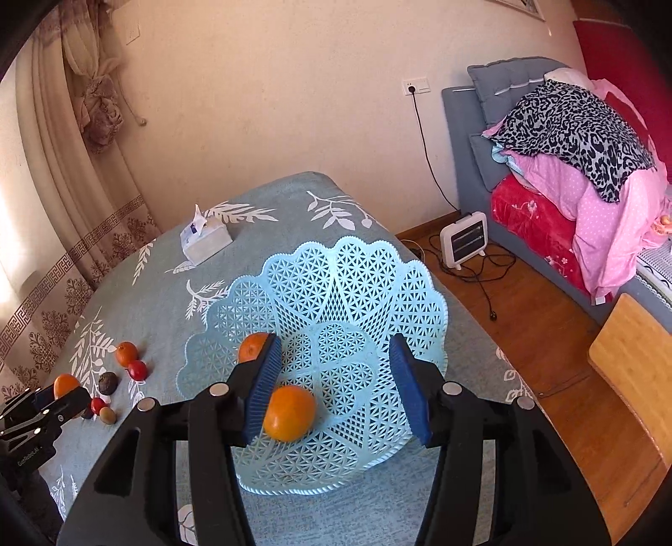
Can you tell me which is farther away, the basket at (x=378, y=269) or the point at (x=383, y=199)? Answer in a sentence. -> It would be the point at (x=383, y=199).
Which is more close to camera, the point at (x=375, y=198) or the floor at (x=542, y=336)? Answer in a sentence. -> I'd say the floor at (x=542, y=336).
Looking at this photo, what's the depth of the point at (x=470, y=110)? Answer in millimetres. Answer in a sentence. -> The camera is 1078 millimetres from the point at (x=470, y=110).
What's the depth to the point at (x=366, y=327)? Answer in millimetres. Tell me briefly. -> 222 millimetres or so.
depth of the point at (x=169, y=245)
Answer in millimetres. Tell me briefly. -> Maybe 560 millimetres.
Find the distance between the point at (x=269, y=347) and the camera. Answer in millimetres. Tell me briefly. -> Maybe 108 millimetres.
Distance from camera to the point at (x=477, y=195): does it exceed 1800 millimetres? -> No.
